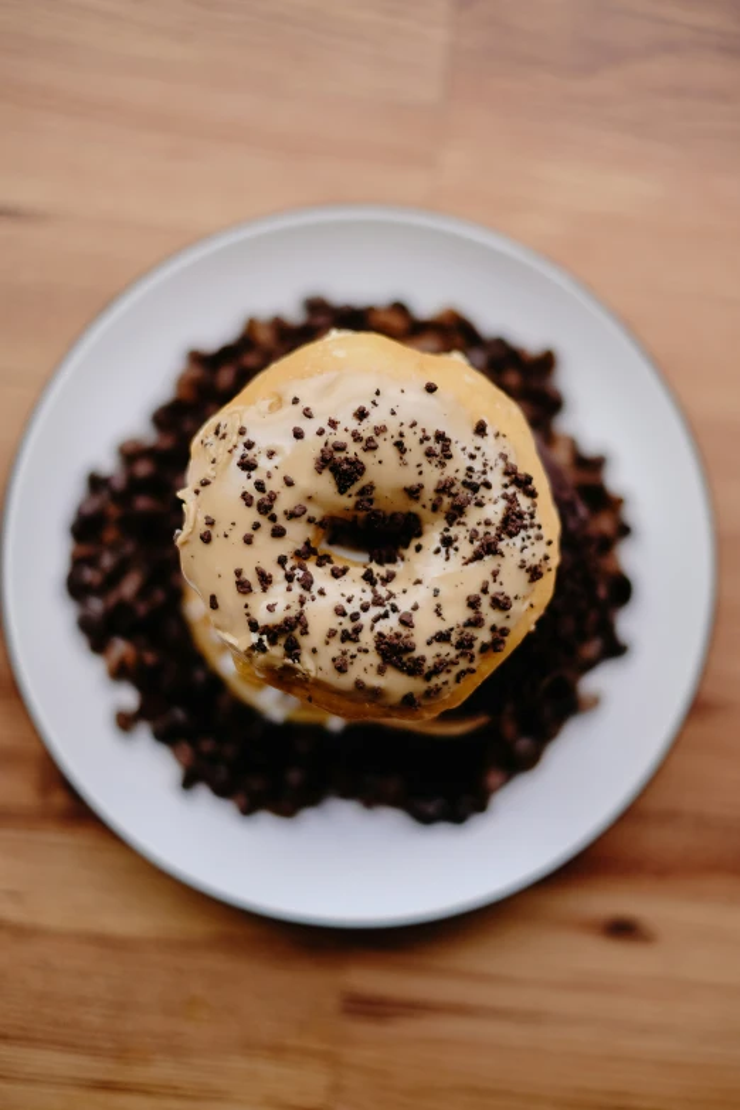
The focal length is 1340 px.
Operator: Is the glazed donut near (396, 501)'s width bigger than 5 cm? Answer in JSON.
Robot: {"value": true}
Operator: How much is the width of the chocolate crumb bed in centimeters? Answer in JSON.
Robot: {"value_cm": 14.9}
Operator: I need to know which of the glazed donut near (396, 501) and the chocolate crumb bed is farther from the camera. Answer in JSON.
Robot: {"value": "chocolate crumb bed"}
